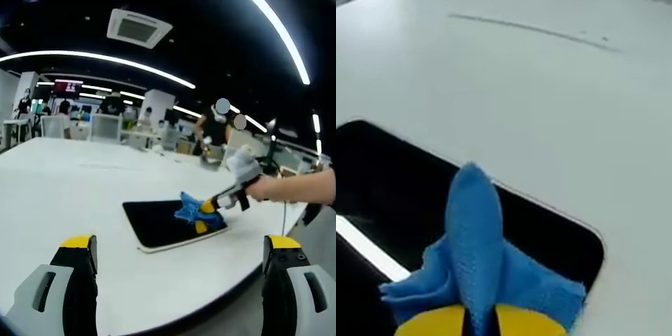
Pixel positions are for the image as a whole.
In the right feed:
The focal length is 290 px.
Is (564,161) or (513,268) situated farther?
(564,161)

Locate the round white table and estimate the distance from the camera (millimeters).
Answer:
[671, 155], 215 millimeters

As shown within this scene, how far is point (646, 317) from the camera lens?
12.8cm

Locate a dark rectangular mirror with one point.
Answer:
[338, 246]

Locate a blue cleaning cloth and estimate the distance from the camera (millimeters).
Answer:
(476, 246), 116 millimeters

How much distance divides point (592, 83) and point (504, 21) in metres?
0.22

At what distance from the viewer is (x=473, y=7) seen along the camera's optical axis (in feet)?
1.65

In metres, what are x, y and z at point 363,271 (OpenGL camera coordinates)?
(-0.073, -0.055, -0.136)

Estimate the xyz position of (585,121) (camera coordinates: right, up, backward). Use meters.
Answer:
(0.069, 0.039, -0.241)

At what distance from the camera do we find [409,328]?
8.1 cm

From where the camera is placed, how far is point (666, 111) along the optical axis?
26.2cm

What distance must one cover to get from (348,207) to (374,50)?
28.4 cm

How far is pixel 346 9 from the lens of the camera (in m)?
0.61

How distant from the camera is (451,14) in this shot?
470mm

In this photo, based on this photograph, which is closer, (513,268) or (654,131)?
(513,268)

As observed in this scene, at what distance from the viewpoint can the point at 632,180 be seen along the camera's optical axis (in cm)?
19.5

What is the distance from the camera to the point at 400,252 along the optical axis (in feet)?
0.48

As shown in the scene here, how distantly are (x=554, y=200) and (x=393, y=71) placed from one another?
0.24m

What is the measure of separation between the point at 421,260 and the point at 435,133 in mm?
112

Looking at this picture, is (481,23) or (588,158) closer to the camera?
(588,158)
